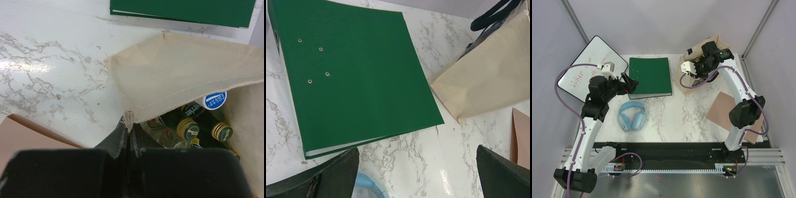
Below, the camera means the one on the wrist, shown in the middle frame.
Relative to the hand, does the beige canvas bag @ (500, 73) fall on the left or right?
Right
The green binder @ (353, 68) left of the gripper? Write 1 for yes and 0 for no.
1
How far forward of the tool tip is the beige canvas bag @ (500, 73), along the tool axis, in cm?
26.0 centimeters
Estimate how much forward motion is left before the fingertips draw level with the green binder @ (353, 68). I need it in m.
0.261 meters
